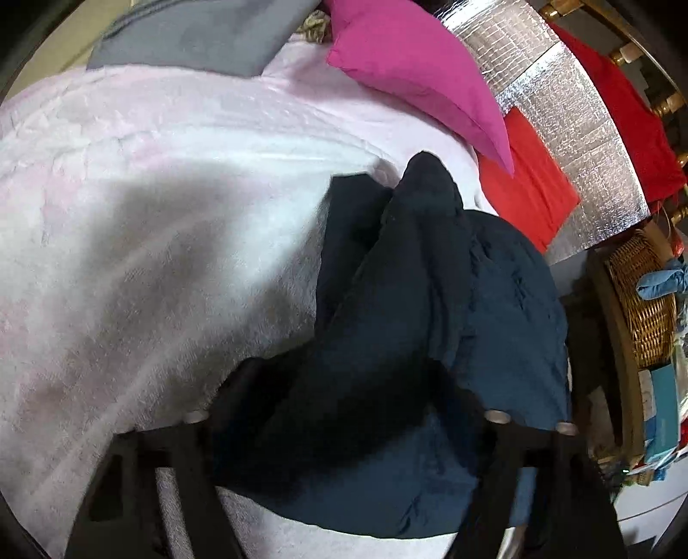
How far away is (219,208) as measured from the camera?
0.136 meters

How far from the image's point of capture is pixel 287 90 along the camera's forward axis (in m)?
0.256

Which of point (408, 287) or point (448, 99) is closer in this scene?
point (408, 287)

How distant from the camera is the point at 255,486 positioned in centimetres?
7.3

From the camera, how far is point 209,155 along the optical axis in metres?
0.144

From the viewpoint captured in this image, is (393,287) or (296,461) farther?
(393,287)

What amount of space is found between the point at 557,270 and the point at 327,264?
114.9 centimetres

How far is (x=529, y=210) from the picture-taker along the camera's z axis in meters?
0.606

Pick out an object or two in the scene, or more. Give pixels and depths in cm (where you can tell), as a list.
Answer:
- magenta pillow (413, 65)
- pale pink bedspread (151, 224): 10.9 cm
- red pillow (525, 181): 59.0 cm

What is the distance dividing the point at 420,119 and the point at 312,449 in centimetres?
43.9

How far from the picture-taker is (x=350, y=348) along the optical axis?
0.111 meters

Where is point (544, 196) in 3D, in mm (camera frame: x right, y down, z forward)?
(633, -306, 605)

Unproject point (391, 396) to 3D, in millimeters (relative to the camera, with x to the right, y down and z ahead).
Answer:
(21, 44, 106)

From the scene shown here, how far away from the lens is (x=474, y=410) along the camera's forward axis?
7.4cm

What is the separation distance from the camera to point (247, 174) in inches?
6.17

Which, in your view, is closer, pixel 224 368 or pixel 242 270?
pixel 224 368

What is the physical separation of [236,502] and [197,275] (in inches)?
4.50

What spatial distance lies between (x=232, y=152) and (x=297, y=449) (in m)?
0.184
